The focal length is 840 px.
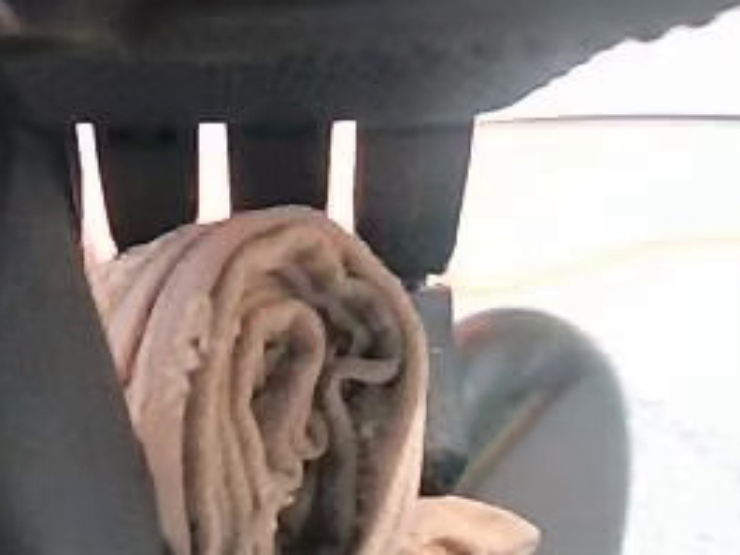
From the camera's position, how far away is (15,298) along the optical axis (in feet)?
0.198

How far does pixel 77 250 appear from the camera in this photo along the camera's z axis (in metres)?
0.070

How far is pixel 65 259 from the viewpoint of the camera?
0.067m

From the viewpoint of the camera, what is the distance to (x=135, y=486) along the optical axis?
7.8cm

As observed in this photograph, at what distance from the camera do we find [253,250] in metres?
0.093

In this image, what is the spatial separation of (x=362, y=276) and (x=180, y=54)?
48 mm

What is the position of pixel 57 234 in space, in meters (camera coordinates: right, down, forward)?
(-0.025, -0.004, 0.066)

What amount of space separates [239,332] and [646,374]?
139mm

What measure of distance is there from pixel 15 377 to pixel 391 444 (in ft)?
0.164

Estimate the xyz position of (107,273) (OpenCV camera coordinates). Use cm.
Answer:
(-3.0, -0.1, 9.5)

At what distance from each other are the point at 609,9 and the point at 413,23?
1.3 centimetres

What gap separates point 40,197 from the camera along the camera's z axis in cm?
6.4

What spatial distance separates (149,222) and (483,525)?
2.45 inches

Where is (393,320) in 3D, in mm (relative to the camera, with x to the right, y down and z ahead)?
(3, 5, 104)

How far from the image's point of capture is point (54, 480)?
66 mm

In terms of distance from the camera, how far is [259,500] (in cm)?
9.0

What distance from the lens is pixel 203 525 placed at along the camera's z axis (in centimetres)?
8.7
